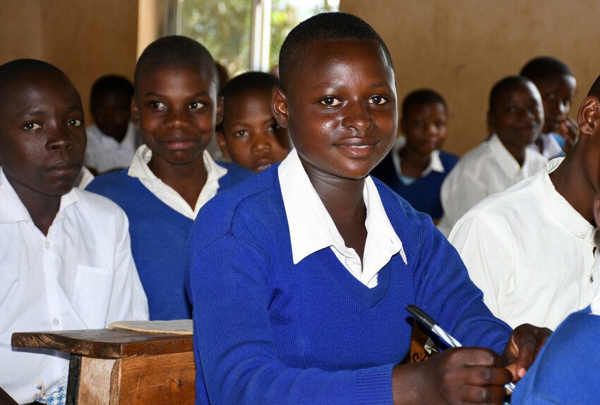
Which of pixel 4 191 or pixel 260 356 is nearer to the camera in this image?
pixel 260 356

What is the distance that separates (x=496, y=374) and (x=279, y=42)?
6.33m

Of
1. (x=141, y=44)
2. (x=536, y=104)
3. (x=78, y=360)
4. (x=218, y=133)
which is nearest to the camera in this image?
(x=78, y=360)

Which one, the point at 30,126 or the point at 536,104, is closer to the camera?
the point at 30,126

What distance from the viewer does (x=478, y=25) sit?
21.6ft

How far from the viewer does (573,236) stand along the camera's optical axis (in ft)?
6.09

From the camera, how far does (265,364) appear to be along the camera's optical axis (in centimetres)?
121

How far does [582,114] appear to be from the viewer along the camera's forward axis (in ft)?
5.87

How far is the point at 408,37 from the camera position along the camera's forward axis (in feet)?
22.2

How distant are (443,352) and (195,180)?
1.77 m

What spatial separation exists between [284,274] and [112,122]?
17.6 ft

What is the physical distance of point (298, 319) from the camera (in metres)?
1.38

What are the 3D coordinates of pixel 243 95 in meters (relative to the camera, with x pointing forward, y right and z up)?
(3.17, -0.23, 0.44)

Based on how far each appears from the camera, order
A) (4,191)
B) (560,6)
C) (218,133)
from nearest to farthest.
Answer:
1. (4,191)
2. (218,133)
3. (560,6)

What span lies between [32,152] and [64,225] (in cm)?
23

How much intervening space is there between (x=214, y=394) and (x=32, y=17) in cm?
717

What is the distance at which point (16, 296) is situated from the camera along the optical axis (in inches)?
81.9

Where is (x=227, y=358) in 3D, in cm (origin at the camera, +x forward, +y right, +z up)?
(124, -12, -25)

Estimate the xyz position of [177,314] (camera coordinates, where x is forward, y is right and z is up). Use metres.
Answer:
(2.47, -0.39, -0.36)

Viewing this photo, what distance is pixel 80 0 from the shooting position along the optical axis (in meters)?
7.75

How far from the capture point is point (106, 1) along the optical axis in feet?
25.0

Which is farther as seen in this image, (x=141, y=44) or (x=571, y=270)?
(x=141, y=44)

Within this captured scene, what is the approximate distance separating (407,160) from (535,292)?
3685 millimetres
